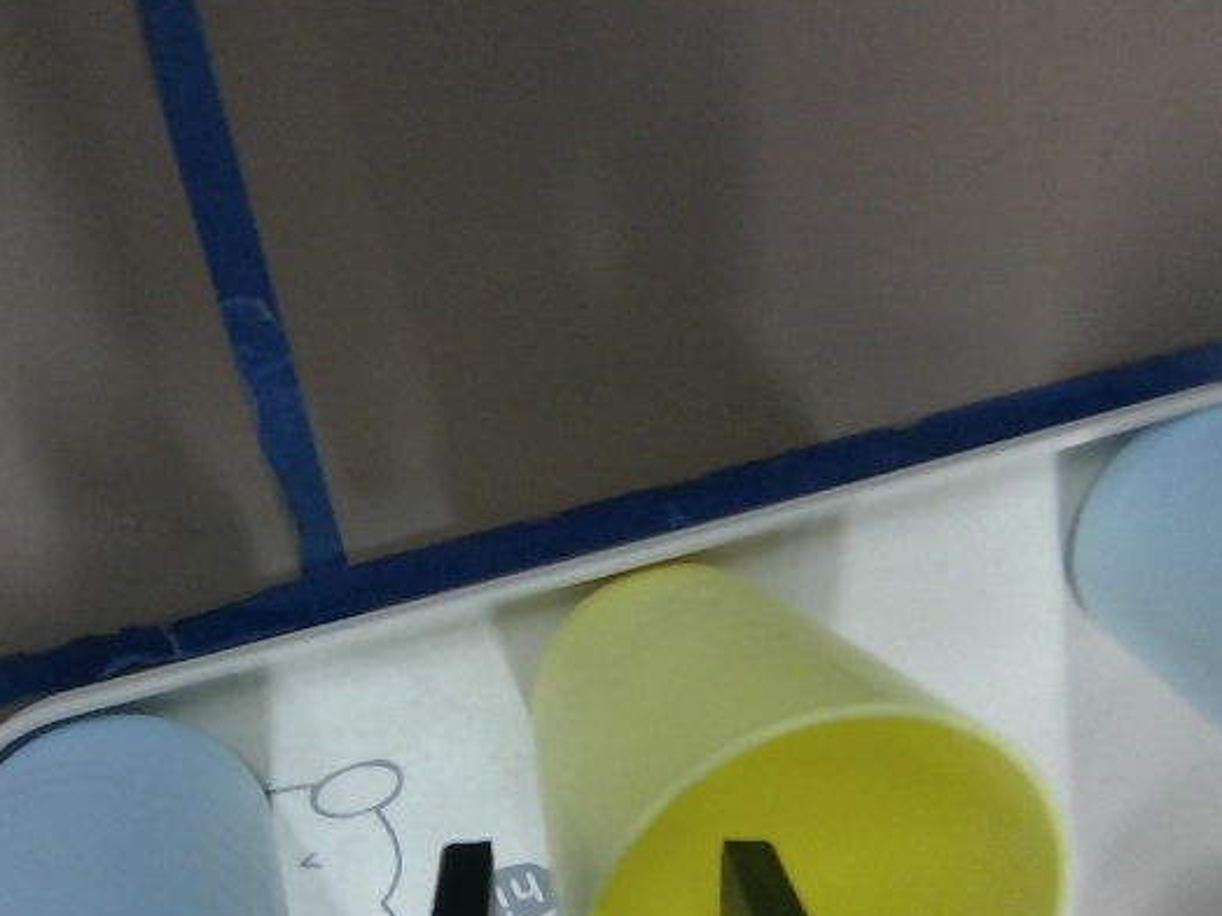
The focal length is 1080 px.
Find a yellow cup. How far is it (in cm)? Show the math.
Location: (702, 718)
Opposite edges: (552, 840), (1034, 772)
Size in pixels = √((1034 - 552)² + (840 - 772)²) = 487 px
Real size ≈ 7.6 cm
Depth = focal length · real size / size in pixels = 1080 · 7.6 / 487 = 16.9 cm
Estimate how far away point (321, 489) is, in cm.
20.8
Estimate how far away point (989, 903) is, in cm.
17.5
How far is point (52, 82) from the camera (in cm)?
17.7
